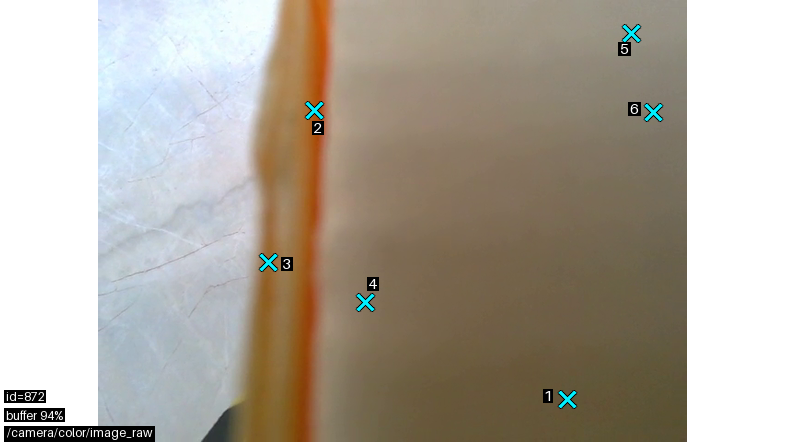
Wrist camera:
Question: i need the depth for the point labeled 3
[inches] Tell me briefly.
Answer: The depth of the point labeled 3 is 4.6 in.

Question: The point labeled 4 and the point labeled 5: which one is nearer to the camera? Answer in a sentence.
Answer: Of the point labeled 4 and the point labeled 5, the shallower in depth is the point labeled 4.

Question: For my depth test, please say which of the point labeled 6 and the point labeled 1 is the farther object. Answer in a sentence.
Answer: Given the point labeled 6 and the point labeled 1, the farther one from the lens is the point labeled 6.

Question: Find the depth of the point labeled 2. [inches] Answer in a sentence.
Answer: Seen from the camera, the point labeled 2 lies at a depth of 5.4 in.

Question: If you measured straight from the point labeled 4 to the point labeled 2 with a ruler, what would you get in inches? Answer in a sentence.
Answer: The actual distance between the point labeled 4 and the point labeled 2 is close to 3.0 in.

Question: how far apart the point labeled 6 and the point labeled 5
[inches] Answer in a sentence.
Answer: A string stretched from the point labeled 6 to the point labeled 5 would measure 1.5 in.

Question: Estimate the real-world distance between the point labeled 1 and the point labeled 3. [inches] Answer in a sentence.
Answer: The direct distance between the point labeled 1 and the point labeled 3 works out to 3.8 in.

